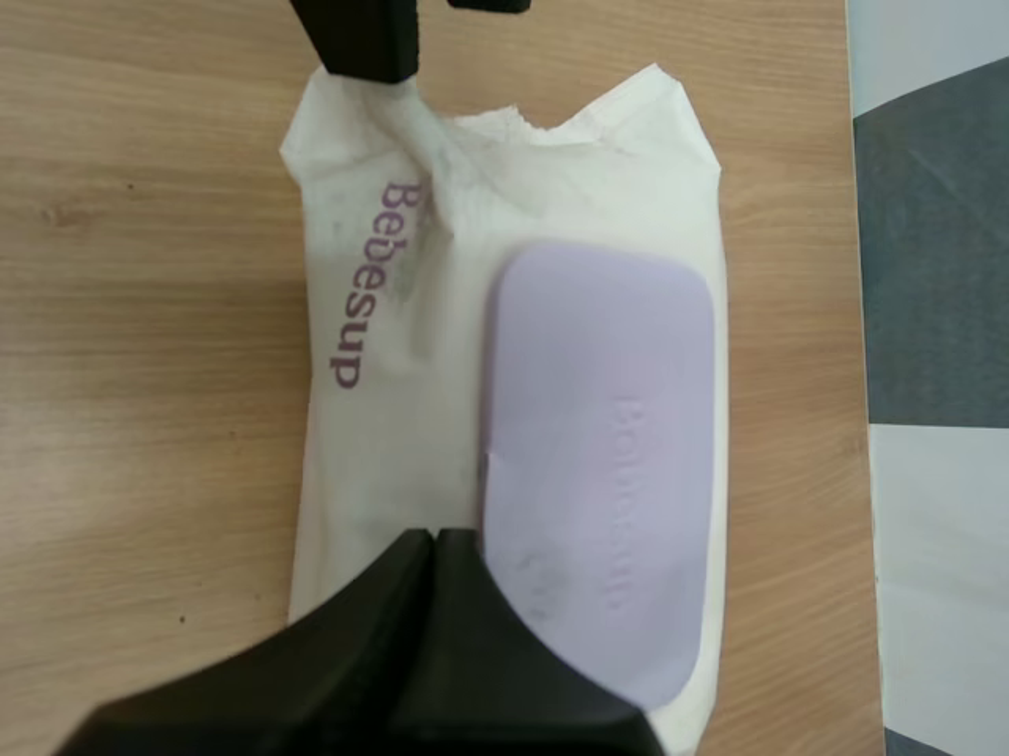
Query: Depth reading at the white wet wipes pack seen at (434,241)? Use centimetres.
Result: 11.7 centimeters, roughly.
